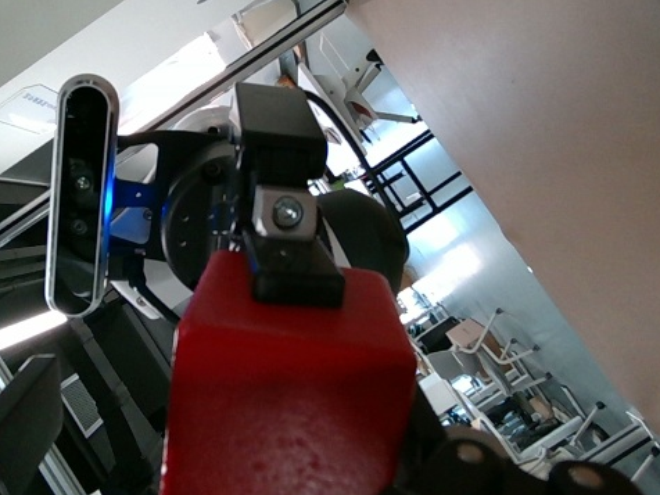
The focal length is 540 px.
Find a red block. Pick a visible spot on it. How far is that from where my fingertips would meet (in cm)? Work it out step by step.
Where the fingertips would meet: at (224, 372), depth ≈ 16.4 cm
Red block: at (291, 397), depth ≈ 11.2 cm
Forward = object depth - fingertip depth = 11.2 - 16.4 = -5.2 cm
Right of the fingertips ≈ 1.7 cm
Down from the fingertips ≈ -1.4 cm
Distance = sqrt(forward^2 + right^2 + down^2) = sqrt((-5.2)^2 + 1.7^2 + (-1.4)^2) = 5.6 cm
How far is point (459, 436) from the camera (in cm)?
10.8
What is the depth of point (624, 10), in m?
0.505
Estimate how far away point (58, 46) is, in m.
2.571
